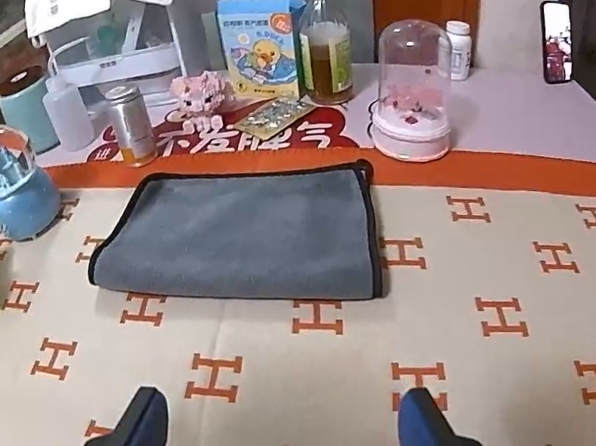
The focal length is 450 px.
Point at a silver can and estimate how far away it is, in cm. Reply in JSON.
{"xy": [127, 109], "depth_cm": 53.8}
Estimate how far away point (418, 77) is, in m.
0.475
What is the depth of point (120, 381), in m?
0.382
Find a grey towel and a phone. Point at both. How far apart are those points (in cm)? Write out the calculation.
Grey towel: pixel (295, 234), depth ≈ 45.9 cm
Phone: pixel (556, 13), depth ≈ 59.3 cm
Difference across the image ≈ 64.4 cm
Depth difference = 59.3 − 45.9 = 13.4 cm
Distance = √(difference across the image² + depth difference²) = √(64.4² + 13.4²) = 65.8 cm
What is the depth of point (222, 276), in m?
0.422
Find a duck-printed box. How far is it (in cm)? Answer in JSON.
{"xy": [258, 16], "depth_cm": 58.1}
